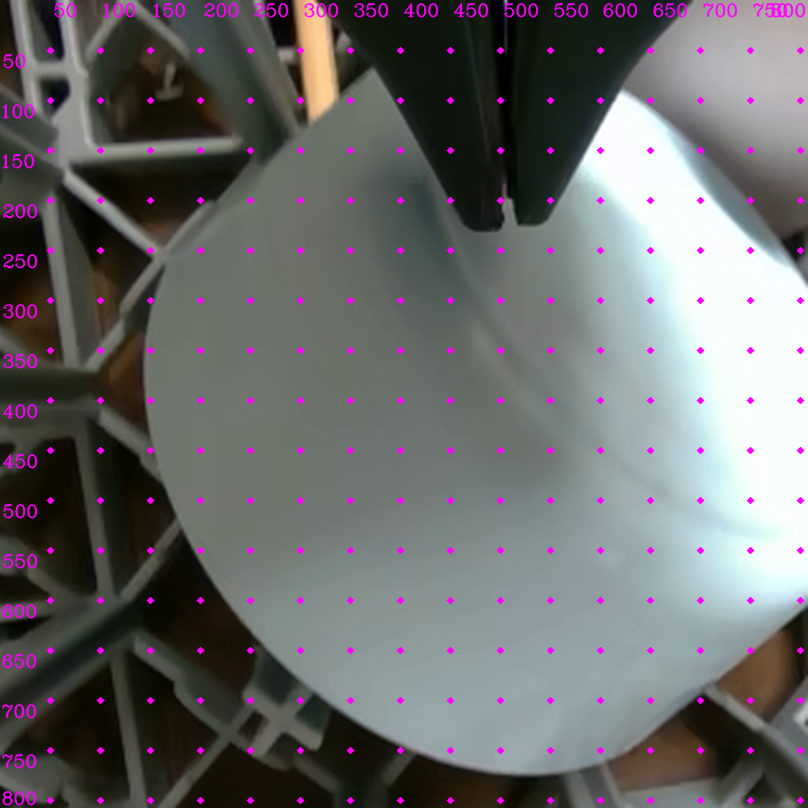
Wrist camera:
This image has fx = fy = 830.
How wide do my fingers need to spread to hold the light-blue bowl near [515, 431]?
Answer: 10.2 cm
